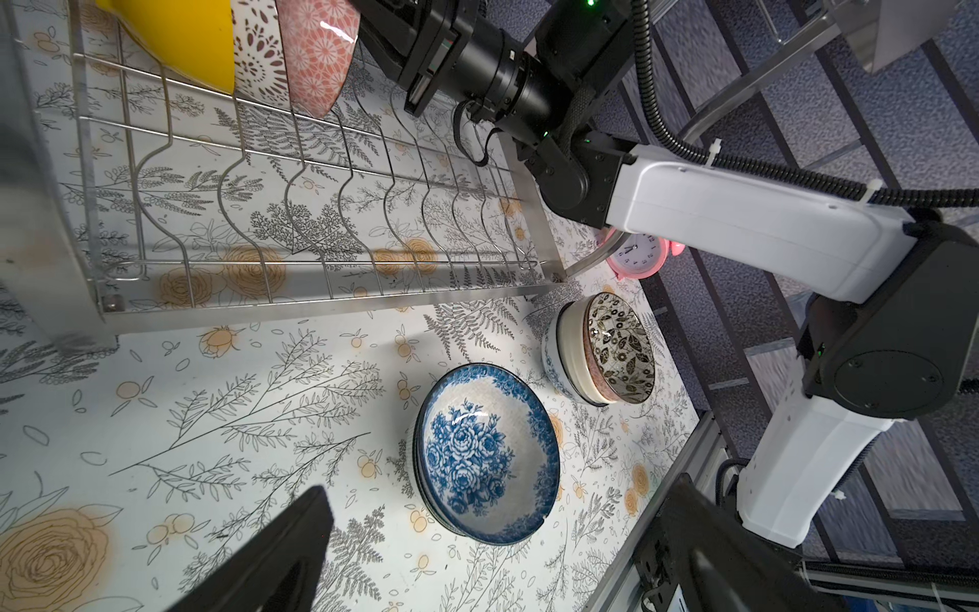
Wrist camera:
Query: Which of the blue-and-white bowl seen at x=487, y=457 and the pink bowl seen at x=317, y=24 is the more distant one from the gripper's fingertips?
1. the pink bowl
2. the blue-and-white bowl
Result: 1.
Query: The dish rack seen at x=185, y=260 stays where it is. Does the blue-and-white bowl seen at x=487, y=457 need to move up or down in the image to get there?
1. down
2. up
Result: 2.
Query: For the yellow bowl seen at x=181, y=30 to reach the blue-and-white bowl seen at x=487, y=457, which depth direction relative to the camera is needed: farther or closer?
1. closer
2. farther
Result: 2.
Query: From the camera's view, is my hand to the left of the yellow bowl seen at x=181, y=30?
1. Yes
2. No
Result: 2.
